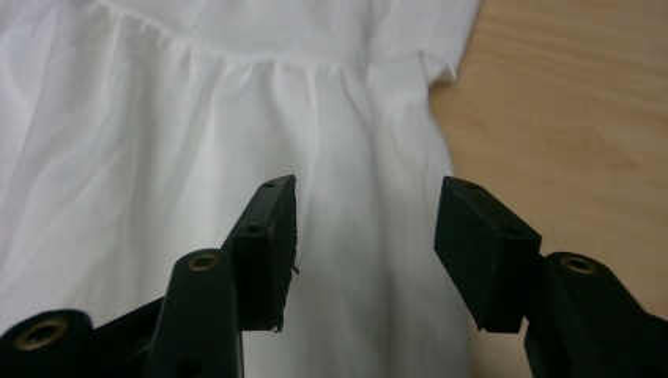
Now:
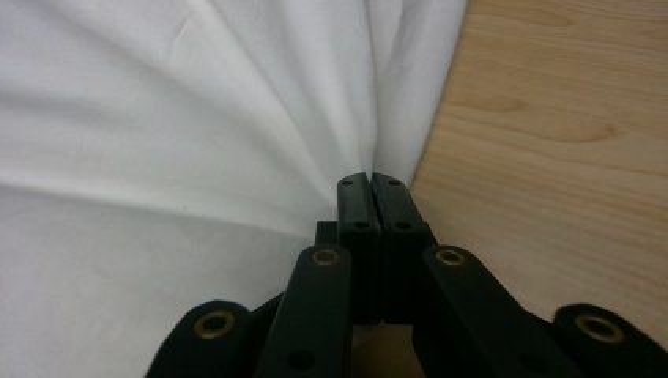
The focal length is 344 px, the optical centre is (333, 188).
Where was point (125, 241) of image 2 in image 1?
hidden
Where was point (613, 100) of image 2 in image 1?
hidden
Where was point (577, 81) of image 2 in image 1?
hidden
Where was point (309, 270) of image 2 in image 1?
on the gripper
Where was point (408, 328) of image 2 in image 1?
on the gripper
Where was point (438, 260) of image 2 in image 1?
on the gripper
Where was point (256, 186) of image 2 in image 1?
hidden
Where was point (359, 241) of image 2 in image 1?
on the gripper
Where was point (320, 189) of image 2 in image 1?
hidden
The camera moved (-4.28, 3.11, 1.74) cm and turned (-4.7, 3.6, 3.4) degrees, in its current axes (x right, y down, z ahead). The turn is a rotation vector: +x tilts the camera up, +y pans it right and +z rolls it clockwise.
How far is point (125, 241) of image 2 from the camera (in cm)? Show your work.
Same point in image 1: hidden, so can't triangulate
Estimated depth: about 9.8 cm
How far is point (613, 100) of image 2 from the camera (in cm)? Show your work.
Same point in image 1: hidden, so can't triangulate
Estimated depth: about 13.2 cm
